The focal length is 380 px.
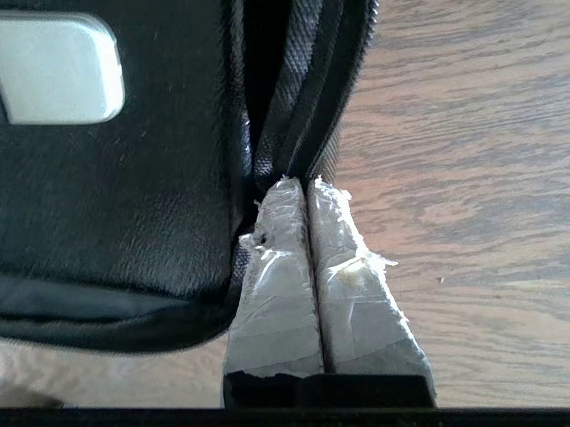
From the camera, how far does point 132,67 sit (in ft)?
0.312

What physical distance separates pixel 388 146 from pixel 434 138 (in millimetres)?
28

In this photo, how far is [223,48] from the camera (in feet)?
0.304

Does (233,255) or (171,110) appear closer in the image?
(171,110)

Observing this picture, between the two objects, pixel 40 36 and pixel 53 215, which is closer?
pixel 40 36

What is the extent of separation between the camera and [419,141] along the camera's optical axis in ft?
0.790

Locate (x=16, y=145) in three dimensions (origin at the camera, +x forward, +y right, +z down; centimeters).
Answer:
(10.9, -7.9, -2.0)

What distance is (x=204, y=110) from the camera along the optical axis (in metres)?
0.101

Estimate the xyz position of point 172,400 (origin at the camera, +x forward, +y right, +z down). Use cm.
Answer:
(40.8, -12.3, 20.3)

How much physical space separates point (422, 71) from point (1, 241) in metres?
0.220

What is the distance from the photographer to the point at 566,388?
1.133 feet

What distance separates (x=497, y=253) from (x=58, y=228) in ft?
0.903

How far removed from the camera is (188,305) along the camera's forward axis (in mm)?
139

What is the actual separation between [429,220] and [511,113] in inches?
3.24

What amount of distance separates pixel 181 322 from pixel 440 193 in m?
0.192

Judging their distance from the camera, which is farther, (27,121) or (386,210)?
(386,210)

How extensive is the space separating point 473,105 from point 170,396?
0.393 m

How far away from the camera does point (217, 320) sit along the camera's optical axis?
0.449 feet

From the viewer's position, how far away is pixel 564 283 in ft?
0.939

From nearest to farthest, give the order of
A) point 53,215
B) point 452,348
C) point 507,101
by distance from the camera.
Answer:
point 53,215 → point 507,101 → point 452,348

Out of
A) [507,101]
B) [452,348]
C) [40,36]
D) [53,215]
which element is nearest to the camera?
[40,36]

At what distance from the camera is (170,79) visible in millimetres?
97

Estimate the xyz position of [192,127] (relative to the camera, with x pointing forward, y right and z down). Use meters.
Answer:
(0.104, -0.025, -0.024)
